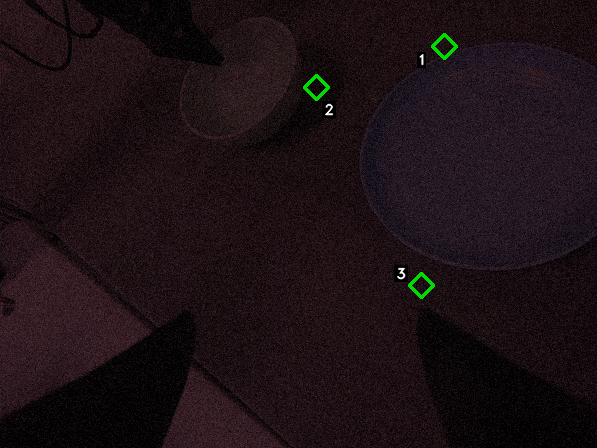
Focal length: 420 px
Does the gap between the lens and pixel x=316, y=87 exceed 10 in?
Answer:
Yes.
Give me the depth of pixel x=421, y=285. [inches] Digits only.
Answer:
13.1
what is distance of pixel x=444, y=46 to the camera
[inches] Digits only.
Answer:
16.1
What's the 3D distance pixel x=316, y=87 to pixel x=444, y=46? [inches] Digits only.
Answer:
5.2
